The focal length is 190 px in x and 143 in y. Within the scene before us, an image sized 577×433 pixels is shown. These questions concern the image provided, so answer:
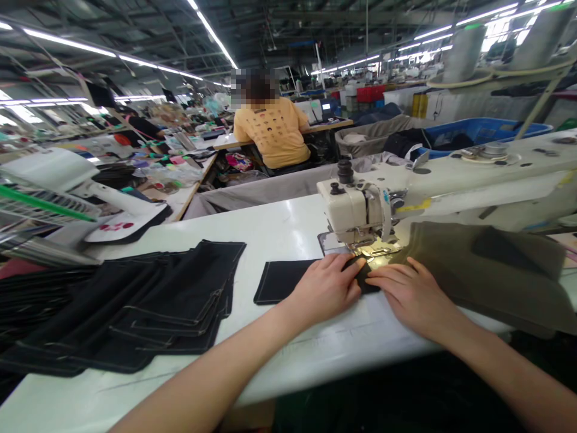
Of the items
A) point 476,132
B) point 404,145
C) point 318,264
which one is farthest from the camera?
point 476,132

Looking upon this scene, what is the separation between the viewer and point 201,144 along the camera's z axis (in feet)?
7.049

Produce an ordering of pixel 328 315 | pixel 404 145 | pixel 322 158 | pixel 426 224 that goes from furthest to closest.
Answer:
pixel 322 158
pixel 404 145
pixel 426 224
pixel 328 315

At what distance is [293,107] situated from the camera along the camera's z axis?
1.274 m

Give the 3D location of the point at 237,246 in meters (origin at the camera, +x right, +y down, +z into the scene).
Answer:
(-0.113, 0.092, 0.474)

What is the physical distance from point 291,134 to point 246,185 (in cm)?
68.0

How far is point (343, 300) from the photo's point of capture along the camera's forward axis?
0.871ft

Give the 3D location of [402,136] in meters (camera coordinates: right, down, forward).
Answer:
(0.650, -0.618, 0.959)

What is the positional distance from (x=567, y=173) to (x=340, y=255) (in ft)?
1.155

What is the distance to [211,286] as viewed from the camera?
1.286 ft

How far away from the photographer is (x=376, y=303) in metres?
0.274

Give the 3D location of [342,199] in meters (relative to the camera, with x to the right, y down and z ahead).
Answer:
(0.062, -0.026, 0.207)

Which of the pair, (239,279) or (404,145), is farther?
(404,145)

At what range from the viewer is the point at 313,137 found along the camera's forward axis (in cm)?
172.0

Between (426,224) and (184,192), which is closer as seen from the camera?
(426,224)

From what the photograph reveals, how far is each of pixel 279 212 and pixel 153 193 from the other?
2.624 feet

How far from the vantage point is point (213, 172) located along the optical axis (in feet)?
5.013

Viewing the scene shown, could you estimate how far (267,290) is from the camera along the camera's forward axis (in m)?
0.382

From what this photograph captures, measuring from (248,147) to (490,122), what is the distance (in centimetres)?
192.0

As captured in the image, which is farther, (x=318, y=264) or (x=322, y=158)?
(x=322, y=158)

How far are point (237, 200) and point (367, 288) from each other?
84.9 cm

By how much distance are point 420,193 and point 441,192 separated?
25 mm

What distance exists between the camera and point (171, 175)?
1063 mm
